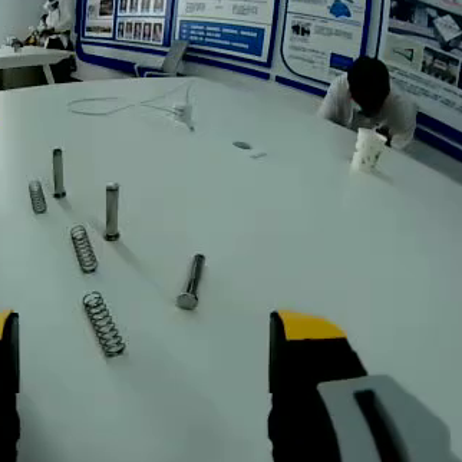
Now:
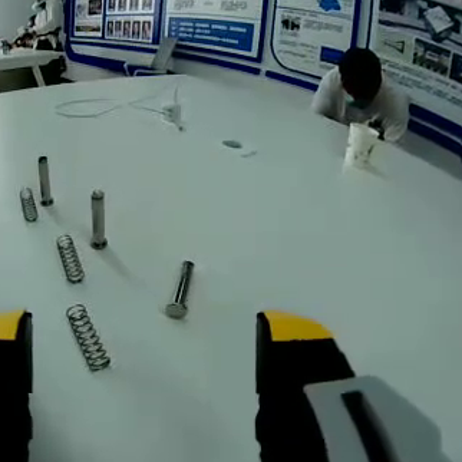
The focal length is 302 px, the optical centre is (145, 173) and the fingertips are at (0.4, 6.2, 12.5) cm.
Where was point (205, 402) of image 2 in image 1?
[215, 394]
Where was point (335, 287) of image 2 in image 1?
[341, 286]
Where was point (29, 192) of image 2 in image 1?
[38, 186]
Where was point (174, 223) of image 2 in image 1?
[185, 218]
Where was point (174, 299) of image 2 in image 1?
[185, 290]
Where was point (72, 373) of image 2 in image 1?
[83, 361]
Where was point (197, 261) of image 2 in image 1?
[207, 254]
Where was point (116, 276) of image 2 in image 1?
[128, 267]
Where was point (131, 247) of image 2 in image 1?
[142, 240]
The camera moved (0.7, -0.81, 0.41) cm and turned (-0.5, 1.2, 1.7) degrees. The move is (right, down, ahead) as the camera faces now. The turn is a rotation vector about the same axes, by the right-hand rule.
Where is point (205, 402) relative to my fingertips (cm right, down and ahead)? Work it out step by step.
Same point in image 1: (215, 394)
Lens distortion: too large to triangulate
Estimated depth ≈ 15.1 cm
Right of the camera ≈ 3.9 cm
Down from the camera ≈ 14.8 cm
From the fingertips = (right, down, depth) − fingertips = (3.9, 14.8, 15.1) − (0.4, 6.2, 12.5) = (3.5, 8.6, 2.6) cm
Would closing now pinch that exact spot? no
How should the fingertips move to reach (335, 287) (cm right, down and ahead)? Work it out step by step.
Same point in image 1: (341, 286)
Lens distortion: too large to triangulate
Estimated depth ≈ 23.9 cm
Right of the camera ≈ 18.6 cm
Down from the camera ≈ 11.2 cm
From the fingertips = (right, down, depth) − fingertips = (18.6, 11.2, 23.9) − (0.4, 6.2, 12.5) = (18.2, 5.0, 11.4) cm
Would closing now pinch that exact spot? no
